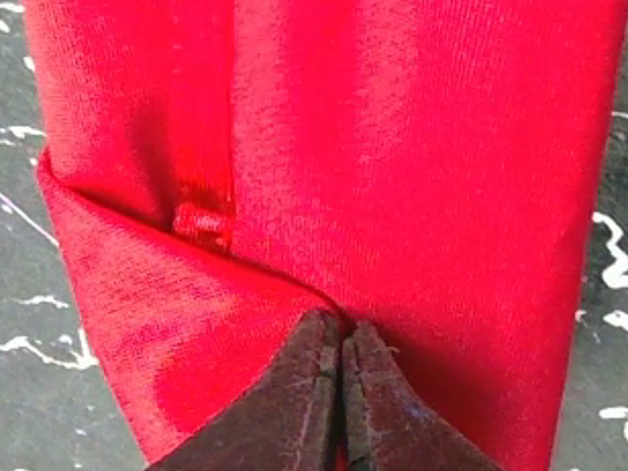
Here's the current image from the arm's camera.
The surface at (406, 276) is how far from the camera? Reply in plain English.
Approximately 13.0 centimetres.

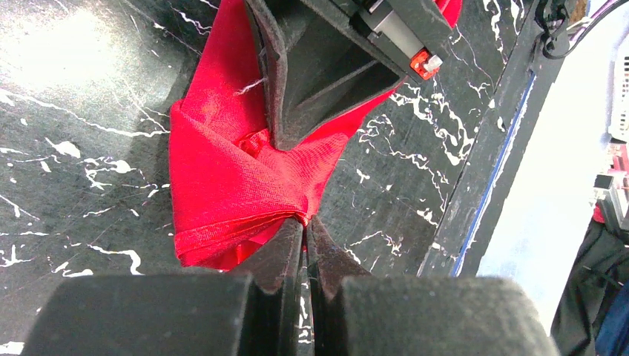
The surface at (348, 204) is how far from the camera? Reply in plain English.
Approximately 24.7 centimetres.

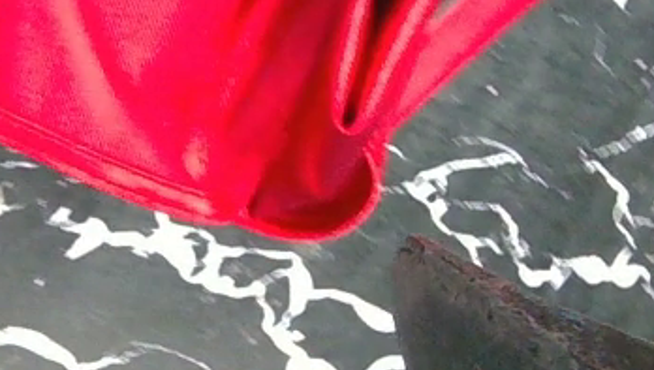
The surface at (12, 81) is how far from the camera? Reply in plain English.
Approximately 17.6 centimetres.

